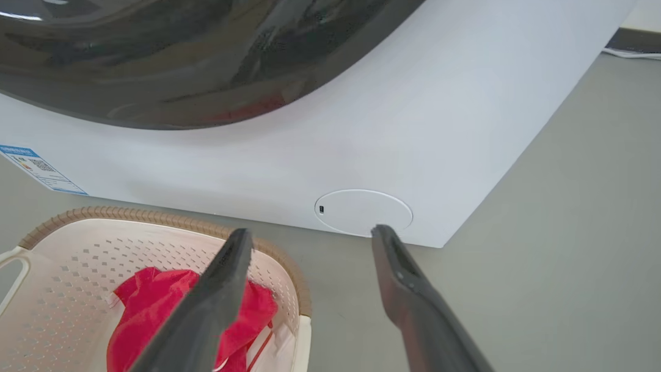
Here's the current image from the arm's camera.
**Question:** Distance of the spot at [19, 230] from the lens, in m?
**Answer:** 0.449 m

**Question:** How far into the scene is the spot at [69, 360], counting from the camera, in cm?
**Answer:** 30.1 cm

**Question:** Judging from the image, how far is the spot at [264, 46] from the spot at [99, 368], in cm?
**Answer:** 41.7 cm

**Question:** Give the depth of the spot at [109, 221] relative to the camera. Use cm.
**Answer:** 28.3 cm

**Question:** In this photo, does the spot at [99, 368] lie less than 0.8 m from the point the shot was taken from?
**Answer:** yes

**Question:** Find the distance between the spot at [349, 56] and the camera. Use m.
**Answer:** 0.143 m

